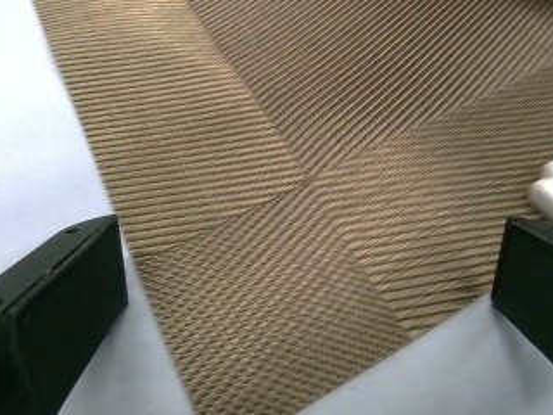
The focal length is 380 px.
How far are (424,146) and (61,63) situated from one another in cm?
12.4

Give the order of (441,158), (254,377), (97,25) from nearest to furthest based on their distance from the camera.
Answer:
(254,377) < (441,158) < (97,25)

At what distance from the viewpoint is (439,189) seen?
10.9 cm

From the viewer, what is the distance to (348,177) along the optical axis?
11.0 centimetres

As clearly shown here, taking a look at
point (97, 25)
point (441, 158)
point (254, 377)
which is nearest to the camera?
point (254, 377)

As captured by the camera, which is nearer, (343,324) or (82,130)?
(343,324)

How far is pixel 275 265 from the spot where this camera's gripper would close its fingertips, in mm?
19

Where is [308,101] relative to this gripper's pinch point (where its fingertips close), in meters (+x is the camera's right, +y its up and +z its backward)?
(0.001, 0.042, -0.009)

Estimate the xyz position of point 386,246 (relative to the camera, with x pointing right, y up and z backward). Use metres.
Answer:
(0.030, -0.010, -0.101)

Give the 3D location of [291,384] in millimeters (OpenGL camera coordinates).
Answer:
(3, -41, -86)

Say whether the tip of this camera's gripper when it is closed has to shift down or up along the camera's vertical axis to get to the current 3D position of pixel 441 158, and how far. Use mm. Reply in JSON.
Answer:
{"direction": "up", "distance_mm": 22}

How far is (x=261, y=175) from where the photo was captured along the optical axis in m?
0.110

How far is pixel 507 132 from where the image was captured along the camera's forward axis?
0.390ft

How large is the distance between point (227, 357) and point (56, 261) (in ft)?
0.144

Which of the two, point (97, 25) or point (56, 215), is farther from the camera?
point (97, 25)

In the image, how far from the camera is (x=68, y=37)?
5.22 inches

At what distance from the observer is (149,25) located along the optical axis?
0.136m

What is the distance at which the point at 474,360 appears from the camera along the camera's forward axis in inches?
3.51

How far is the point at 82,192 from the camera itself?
10.6 centimetres

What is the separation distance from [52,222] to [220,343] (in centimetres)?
5.8

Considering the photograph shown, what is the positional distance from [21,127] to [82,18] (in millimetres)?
50

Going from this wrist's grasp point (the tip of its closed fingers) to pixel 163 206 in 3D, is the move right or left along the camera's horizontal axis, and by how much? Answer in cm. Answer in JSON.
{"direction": "left", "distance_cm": 4.1}

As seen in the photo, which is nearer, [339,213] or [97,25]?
[339,213]

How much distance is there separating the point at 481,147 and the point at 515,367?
0.207 feet

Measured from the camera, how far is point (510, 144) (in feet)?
0.383

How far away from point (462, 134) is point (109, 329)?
0.375 feet

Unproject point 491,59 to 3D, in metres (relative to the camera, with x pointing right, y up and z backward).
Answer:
(0.077, 0.053, -0.133)
